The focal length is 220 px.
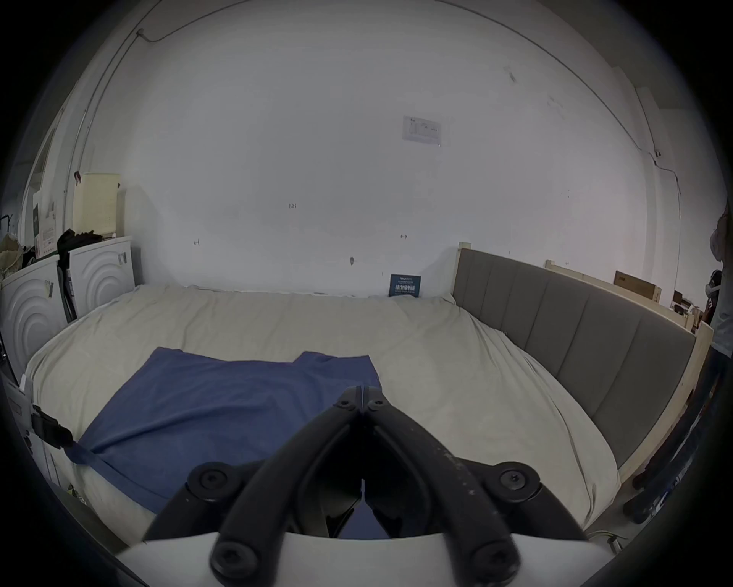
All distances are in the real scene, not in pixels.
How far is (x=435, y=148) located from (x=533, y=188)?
78.0cm

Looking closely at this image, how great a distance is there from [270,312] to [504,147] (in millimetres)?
1646

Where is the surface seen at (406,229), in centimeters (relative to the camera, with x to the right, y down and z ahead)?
(21.6, -35.4, 113.9)

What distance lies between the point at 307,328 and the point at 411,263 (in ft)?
2.36

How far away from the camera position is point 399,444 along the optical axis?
0.201 ft

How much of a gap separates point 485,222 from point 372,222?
0.70m

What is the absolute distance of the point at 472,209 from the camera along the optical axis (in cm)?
112.8

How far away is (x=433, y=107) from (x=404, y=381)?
140.6cm

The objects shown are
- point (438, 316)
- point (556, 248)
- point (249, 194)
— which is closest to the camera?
point (438, 316)

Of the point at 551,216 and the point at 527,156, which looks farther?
the point at 551,216

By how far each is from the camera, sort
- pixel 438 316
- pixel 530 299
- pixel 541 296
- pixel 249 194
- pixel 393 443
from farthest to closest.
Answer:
pixel 249 194 → pixel 438 316 → pixel 530 299 → pixel 541 296 → pixel 393 443

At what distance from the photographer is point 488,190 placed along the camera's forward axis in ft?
3.59

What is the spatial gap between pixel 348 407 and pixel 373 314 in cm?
80.6

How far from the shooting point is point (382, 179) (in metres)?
1.05

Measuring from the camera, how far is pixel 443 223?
114.3cm

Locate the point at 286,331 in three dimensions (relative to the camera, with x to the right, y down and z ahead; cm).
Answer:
(-26.7, 12.4, 68.7)

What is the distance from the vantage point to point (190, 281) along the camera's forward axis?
1.11 meters

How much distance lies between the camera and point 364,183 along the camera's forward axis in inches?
41.34

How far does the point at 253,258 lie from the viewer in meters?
1.11

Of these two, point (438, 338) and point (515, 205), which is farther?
point (515, 205)

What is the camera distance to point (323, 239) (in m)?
1.12

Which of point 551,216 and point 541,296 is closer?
point 541,296

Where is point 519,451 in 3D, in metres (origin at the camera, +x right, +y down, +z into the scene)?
(0.292, 0.301, 0.273)
